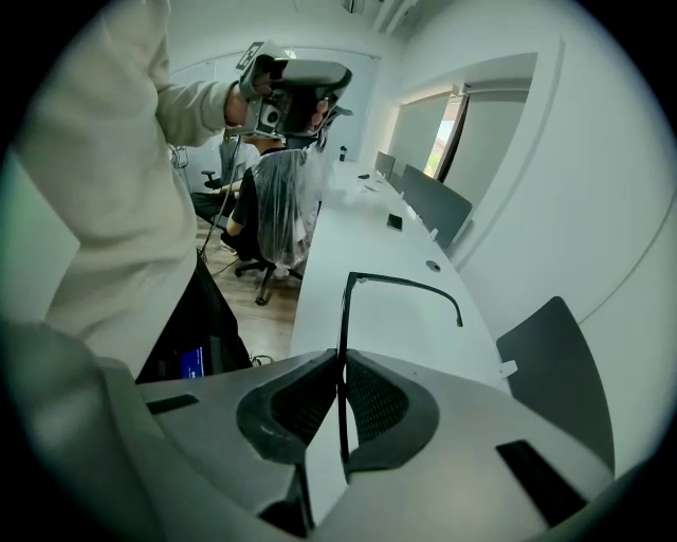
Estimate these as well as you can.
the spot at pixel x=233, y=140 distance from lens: 126 cm
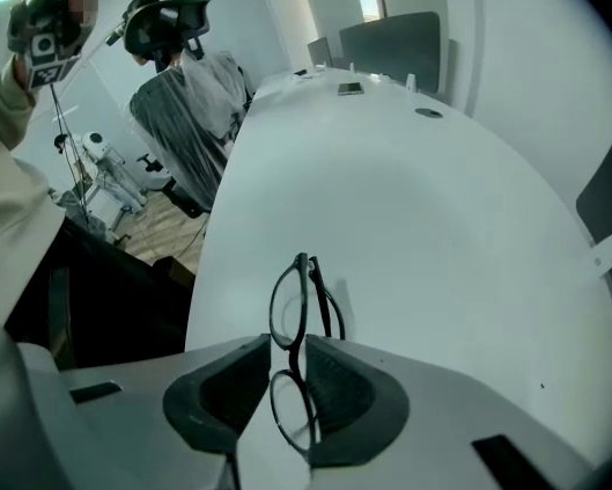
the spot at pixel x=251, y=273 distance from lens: 17 cm
